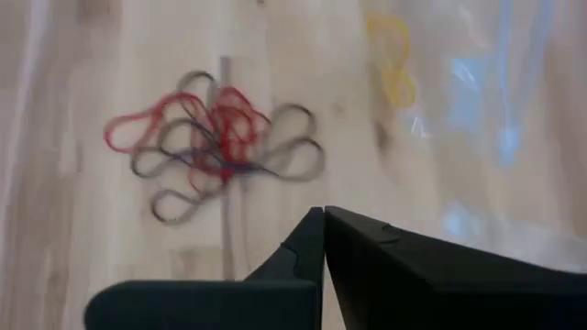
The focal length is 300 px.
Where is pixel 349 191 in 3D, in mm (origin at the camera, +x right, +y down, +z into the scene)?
(45, 20, 242)

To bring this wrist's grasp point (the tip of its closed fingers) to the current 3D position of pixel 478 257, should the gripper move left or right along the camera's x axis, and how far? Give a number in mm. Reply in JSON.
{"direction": "right", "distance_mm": 25}

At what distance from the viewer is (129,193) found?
0.786 feet

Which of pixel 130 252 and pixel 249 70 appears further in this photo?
pixel 249 70

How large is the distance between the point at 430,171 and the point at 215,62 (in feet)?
0.686

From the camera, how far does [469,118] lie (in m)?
0.257

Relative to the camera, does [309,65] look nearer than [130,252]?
No

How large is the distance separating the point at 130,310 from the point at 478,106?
0.297 metres

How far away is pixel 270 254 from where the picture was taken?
0.231 meters

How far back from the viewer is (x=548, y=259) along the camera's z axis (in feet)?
0.762

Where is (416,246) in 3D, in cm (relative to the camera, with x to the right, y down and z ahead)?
(2.7, 1.7, 6.5)

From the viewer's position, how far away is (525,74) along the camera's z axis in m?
0.267

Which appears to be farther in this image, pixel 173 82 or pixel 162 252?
pixel 173 82

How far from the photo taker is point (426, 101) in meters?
0.260

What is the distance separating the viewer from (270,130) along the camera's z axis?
0.828ft

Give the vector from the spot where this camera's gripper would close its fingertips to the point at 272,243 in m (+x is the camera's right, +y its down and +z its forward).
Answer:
(-0.028, 0.041, 0.124)

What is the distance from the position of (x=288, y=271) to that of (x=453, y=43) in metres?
0.292

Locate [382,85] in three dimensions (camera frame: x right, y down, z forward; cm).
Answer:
(7.8, -7.2, 26.3)

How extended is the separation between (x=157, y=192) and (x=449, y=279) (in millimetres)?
236

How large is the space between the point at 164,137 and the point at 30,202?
0.117m

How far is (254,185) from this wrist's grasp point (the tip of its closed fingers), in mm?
140

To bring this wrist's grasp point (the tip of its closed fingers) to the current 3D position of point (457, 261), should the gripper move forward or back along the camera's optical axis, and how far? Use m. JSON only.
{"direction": "back", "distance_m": 0.055}

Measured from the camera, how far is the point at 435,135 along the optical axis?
254 millimetres

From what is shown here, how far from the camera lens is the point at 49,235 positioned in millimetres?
232

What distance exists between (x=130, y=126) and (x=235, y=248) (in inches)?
5.40
